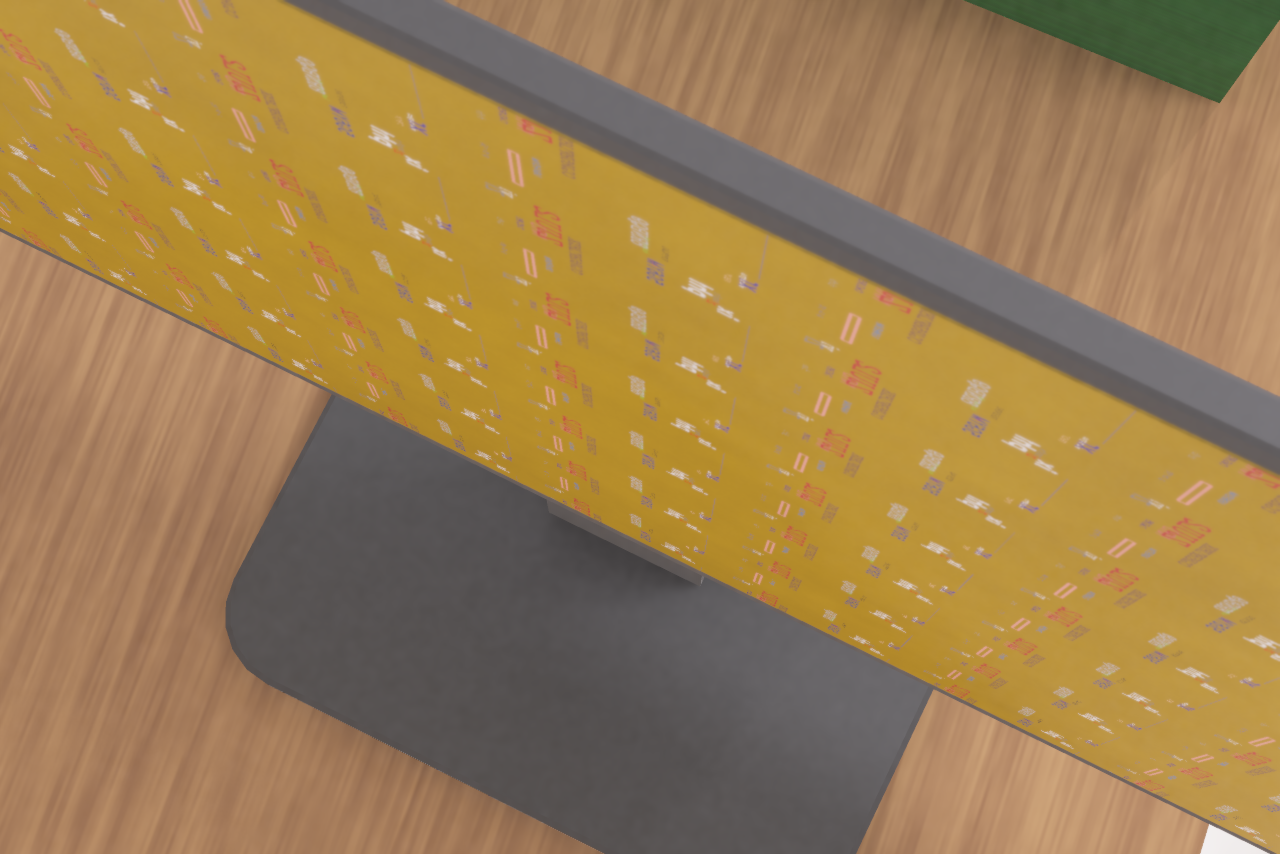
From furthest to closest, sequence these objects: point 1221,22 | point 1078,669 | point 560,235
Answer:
point 1221,22 > point 1078,669 > point 560,235

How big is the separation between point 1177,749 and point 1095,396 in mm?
273

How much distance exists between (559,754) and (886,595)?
0.232 meters

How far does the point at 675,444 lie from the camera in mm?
547

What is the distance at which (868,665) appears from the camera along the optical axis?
813 millimetres

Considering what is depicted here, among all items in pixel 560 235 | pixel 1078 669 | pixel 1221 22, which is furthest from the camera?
pixel 1221 22

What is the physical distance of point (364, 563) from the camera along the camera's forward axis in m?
0.819

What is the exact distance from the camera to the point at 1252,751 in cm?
56.5

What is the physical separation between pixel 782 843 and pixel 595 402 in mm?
297

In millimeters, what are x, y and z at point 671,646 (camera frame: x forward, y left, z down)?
(814, -10, 71)

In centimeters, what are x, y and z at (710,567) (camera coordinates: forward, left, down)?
(69.4, -1.9, 3.9)

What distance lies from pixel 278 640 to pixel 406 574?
46 mm

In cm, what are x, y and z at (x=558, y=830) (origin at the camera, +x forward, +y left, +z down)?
(80.6, 2.6, 13.0)

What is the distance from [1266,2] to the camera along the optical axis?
773 mm

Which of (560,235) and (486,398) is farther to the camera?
(486,398)

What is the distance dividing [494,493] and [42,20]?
1.275 ft

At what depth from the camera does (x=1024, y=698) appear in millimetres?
649

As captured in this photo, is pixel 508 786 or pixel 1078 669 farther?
pixel 508 786

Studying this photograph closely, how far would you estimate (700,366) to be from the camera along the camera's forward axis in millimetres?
463

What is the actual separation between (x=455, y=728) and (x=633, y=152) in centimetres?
47.7

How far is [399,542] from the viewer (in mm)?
821

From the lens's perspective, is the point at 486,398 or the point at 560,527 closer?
the point at 486,398

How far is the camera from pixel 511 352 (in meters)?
0.537
